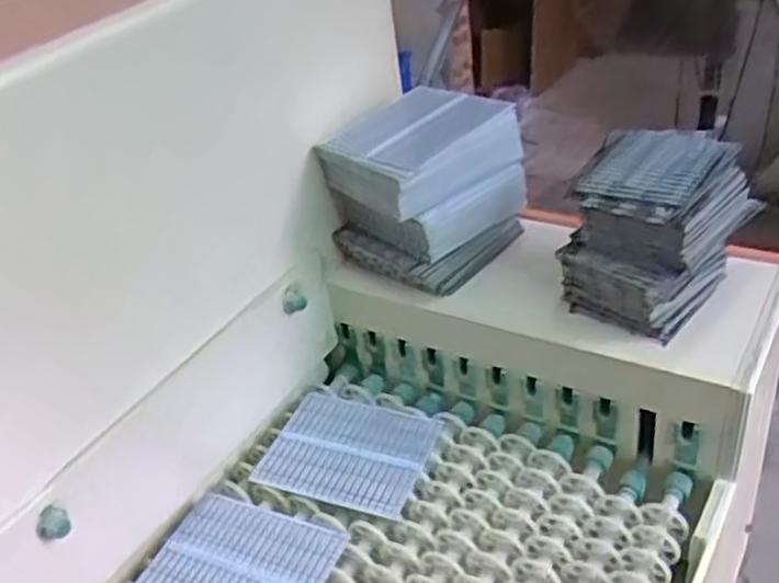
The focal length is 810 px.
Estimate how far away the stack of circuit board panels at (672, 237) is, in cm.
70.8
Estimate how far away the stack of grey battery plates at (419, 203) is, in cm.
80.4
